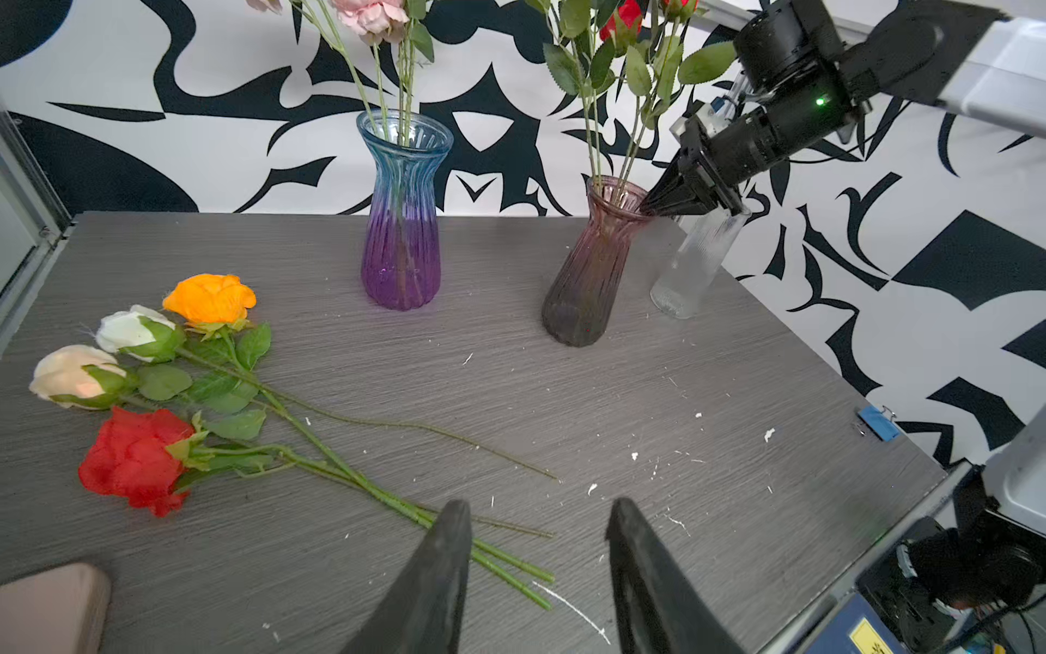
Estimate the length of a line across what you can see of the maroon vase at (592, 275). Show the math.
Real size ≈ 23.0 cm
Edge pixels: (567, 344), (627, 182)
Size in pixels = sqrt((627 - 567)^2 + (344 - 182)^2) = 173 px
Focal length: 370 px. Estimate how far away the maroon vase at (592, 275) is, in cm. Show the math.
Depth = focal length * real size / size in pixels = 370 * 23.0 / 173 = 49.2 cm
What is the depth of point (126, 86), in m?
0.46
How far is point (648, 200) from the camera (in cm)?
45.1
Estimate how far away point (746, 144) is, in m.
0.37
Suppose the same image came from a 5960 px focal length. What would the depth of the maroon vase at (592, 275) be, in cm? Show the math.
Depth = focal length * real size / size in pixels = 5960 * 23.0 / 173 = 792.4 cm
